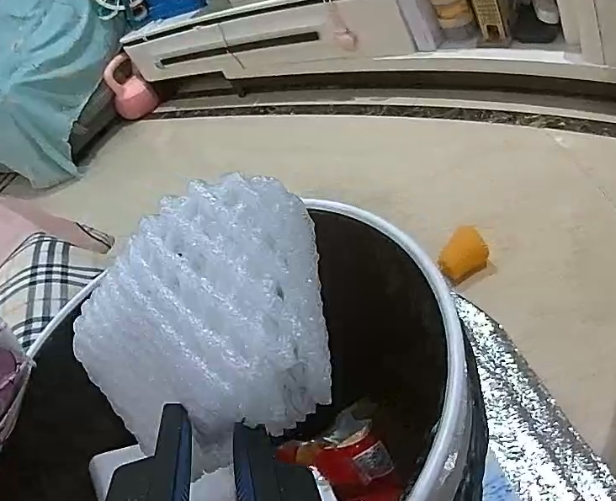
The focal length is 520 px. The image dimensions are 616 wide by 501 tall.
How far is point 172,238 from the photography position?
10.6 centimetres

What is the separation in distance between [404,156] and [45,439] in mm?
985

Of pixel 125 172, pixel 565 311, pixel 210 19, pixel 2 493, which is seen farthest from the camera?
pixel 125 172

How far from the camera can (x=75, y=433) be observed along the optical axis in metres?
0.224

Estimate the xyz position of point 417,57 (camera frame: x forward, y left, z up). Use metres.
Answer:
(1.140, -0.270, 0.447)

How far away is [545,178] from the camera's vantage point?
0.879 metres

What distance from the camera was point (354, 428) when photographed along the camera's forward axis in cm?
23.4

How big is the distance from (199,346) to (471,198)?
0.897m

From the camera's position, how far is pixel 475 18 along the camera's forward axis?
41.53 inches

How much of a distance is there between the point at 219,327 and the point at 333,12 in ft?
4.035

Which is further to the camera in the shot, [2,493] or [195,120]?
[195,120]

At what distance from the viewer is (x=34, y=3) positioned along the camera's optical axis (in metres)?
1.735

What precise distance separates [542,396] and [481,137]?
71.3cm

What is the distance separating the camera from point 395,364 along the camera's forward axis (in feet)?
0.749

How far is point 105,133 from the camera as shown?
194.8cm

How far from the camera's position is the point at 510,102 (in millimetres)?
1060

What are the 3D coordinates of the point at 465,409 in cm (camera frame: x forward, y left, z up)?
(13.4, -4.5, -4.2)

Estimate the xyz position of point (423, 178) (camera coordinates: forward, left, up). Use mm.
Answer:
(1022, -235, 145)

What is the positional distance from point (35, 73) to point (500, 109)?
4.989 ft

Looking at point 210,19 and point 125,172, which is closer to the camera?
point 210,19

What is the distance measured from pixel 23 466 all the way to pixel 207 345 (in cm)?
15.7

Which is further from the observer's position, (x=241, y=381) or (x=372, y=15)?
(x=372, y=15)

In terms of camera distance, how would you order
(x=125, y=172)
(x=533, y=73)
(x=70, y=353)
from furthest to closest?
(x=125, y=172) → (x=533, y=73) → (x=70, y=353)
